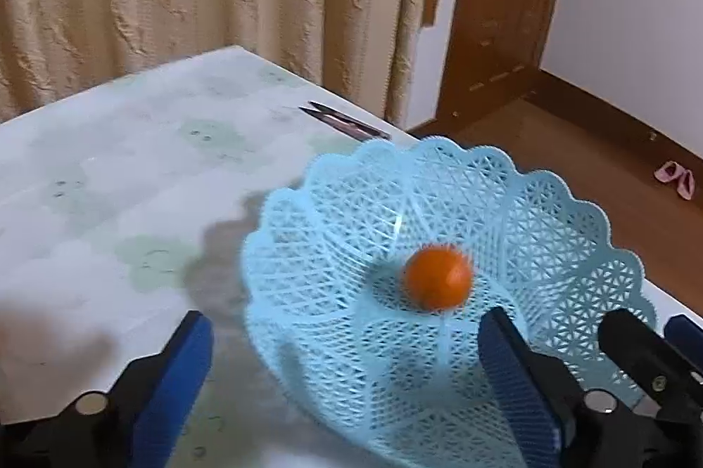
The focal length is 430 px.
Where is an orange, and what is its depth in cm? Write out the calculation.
Pixel: (438, 275)
Edge pixels: (403, 277), (472, 277)
Span in the image = 472 − 403 = 69 px
True span ≈ 3.8 cm
Depth = focal length × true span / span in the image = 430 × 3.8 / 69 = 23.7 cm
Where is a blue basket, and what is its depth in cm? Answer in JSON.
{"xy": [390, 373], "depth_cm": 20.7}
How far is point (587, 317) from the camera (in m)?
0.213
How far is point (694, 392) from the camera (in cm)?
8.9
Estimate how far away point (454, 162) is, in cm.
27.9
